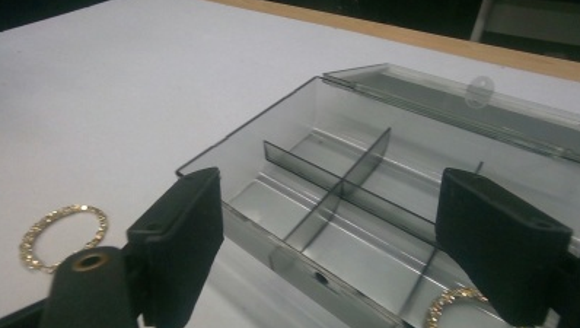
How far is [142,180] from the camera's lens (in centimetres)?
22.3

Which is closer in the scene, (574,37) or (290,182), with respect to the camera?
(290,182)

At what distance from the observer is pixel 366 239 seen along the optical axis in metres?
0.175

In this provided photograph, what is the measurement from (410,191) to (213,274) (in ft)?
0.423

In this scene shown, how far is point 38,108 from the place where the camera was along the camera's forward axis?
0.302m

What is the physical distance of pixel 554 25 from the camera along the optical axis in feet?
4.600

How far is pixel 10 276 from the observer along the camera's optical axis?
0.565 ft

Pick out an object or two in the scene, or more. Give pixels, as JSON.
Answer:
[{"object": "glittery gold ring", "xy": [458, 306]}]

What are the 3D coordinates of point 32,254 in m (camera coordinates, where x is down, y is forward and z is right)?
(0.052, 0.181, -0.146)

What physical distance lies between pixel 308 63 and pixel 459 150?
203 mm

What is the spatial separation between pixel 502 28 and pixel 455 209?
1.857m

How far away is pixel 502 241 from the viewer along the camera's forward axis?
0.074 m

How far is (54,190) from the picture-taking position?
0.720 feet

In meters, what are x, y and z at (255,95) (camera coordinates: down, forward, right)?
(-0.065, 0.301, -0.032)

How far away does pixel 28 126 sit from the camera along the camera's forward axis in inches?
11.02

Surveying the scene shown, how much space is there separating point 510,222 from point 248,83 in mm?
281

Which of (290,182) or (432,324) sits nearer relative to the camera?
(432,324)

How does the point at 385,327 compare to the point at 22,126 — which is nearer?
the point at 385,327
